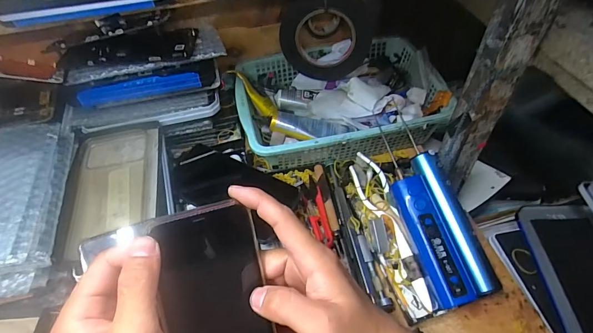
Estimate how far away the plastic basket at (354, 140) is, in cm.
48.8
